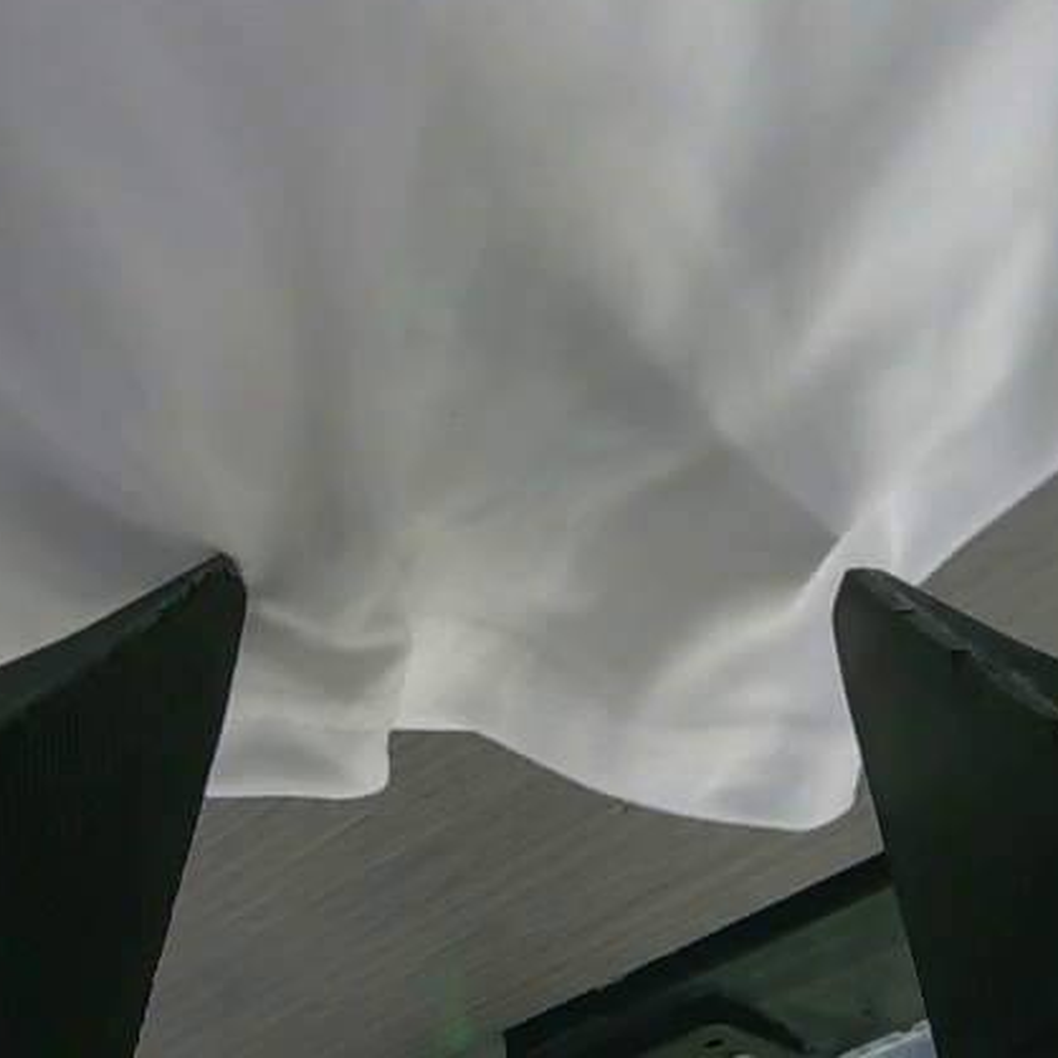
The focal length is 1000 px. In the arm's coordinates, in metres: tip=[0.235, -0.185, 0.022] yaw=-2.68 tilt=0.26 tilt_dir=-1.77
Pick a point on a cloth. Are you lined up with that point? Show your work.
Cloth: pixel (520, 224)
Going straight down, the gripper lands at: (536, 530)
Error right in the image: about -0.001 m
Error up in the image: about 0.051 m
Image right, in the arm's axes = (cos(yaw), sin(yaw)) = (cos(-2.68), sin(-2.68)) = (-0.895, -0.445)
Image up, in the arm's axes = (-sin(yaw), cos(yaw)) = (0.445, -0.895)
Move = error right * image right + error up * image up = -0.001 * (-0.895, -0.445) + 0.051 * (0.445, -0.895) = (0.024, -0.045) m
Target = tip + move = (0.235, -0.185) + (0.024, -0.045) = (0.259, -0.230) m
Distance to move = sqrt(0.024^2 + (-0.045)^2) = 0.051 m
Lined up (within 0.02 m)? 0.051 >= 0.02, so no
